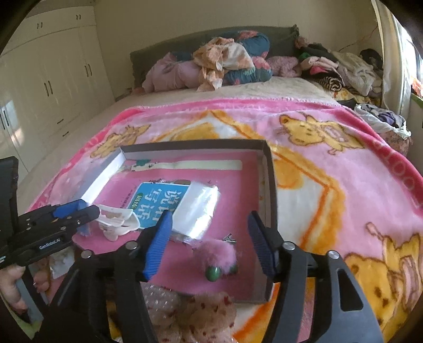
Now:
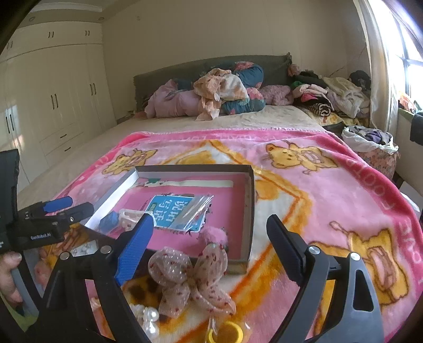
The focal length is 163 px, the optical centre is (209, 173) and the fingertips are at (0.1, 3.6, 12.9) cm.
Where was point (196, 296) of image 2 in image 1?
[190, 341]
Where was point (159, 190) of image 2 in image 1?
[147, 175]
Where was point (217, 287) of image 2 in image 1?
[220, 329]
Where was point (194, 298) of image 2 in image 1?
[188, 342]
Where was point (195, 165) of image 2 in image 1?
[194, 141]
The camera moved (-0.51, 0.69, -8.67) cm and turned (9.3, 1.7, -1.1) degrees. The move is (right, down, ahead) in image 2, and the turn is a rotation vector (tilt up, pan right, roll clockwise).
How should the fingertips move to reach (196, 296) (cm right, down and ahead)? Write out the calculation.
Same point in image 1: (190, 341)
Lens distortion: too large to triangulate
Estimated depth ~ 13.6 cm
Right of the camera ~ -1.4 cm
Down from the camera ~ 13.1 cm
Offset = (right, down, depth) - fingertips = (-1.4, 13.1, 13.6) - (0.1, 3.6, 12.9) = (-1.5, 9.5, 0.7) cm
Between the fingers? no
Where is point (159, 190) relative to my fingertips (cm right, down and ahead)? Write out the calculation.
Same point in image 1: (147, 175)
Lens distortion: small
Without the rotation = (147, 175) rotated by (-9.3, -1.7, 1.1) degrees = (140, 201)
Parallax in x = 140 - 159 = -19 px
Pixels from centre = 140 - 209 = -69 px
Depth = (focal length * move right - pixels from centre * move ahead) / parallax = (163 * (-0.51) - (-69) * (-8.67)) / (-19) = (-83.13 - 598.23) / (-19) = -681.36 / (-19) = 35.9 cm
Right of the camera ~ -11.7 cm
Down from the camera ~ 3.8 cm
Offset = (right, down, depth) - fingertips = (-11.7, 3.8, 35.9) - (0.1, 3.6, 12.9) = (-11.8, 0.2, 23.0) cm
Between the fingers? no
